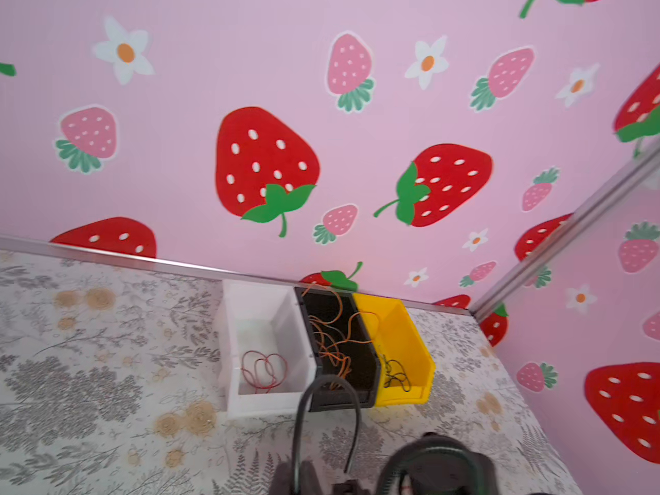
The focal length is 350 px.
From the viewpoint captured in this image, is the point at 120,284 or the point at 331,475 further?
the point at 120,284

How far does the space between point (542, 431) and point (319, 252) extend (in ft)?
1.977

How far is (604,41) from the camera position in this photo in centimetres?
58.4

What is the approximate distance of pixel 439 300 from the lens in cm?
94.0

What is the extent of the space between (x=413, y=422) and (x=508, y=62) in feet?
1.805

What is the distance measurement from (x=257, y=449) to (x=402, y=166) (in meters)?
0.479

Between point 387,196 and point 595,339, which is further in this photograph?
point 595,339

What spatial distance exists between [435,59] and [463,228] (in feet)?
1.173

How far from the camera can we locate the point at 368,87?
20.44 inches

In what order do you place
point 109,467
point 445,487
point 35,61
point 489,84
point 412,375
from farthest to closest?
point 412,375, point 489,84, point 35,61, point 109,467, point 445,487

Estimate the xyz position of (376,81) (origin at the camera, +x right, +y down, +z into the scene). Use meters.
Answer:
(0.061, -0.215, 0.517)

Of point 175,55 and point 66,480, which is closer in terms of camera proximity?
point 66,480

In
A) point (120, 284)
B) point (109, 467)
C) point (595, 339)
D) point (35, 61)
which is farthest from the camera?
point (595, 339)

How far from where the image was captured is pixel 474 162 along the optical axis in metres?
0.667

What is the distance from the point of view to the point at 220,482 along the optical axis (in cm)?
38.2

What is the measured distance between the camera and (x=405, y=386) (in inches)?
24.74

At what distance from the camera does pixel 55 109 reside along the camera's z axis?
0.408 m

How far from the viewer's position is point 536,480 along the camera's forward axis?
0.649m

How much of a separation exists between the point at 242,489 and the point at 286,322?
22.9 cm

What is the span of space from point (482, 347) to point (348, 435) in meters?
0.498

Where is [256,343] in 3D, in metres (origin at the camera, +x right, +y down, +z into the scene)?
(-0.123, 0.150, 0.548)

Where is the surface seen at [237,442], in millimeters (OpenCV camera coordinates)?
(-123, 241, 425)

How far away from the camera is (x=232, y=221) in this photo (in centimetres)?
59.1
